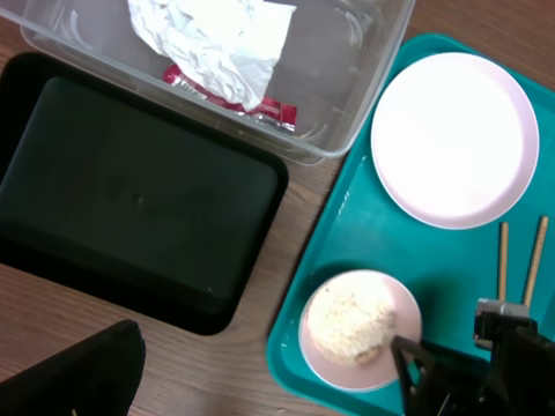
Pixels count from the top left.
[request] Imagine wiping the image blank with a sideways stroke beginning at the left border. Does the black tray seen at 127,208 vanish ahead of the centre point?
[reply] yes
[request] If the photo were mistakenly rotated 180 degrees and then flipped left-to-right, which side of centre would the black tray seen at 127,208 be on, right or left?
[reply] left
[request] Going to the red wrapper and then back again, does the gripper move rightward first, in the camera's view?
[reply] no
